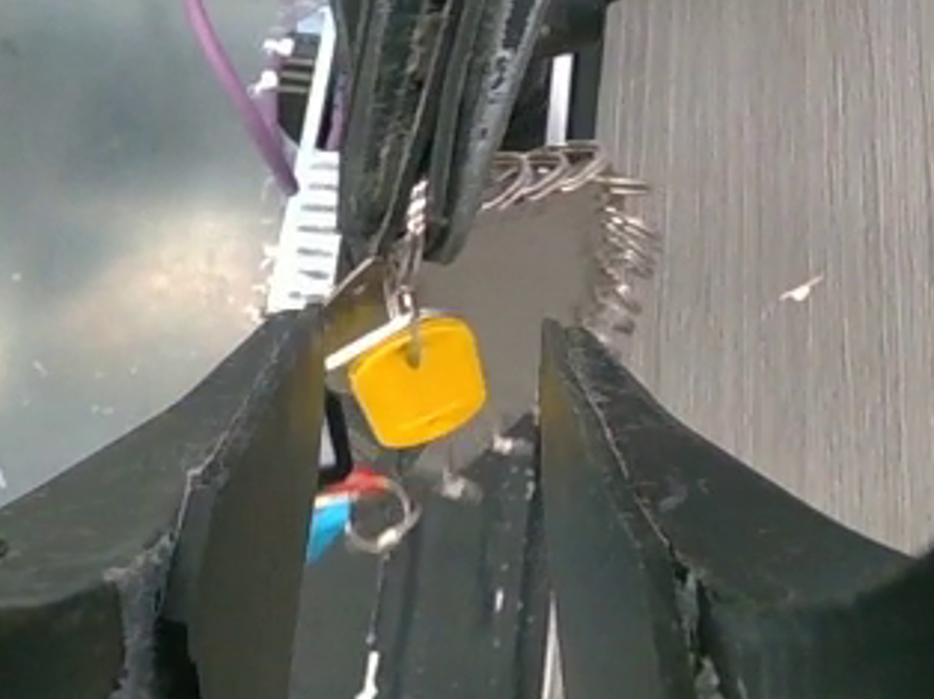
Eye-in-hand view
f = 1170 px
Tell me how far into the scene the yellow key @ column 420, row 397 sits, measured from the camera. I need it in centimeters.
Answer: About 18.8 cm
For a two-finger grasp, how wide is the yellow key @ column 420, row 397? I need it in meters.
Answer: About 0.020 m
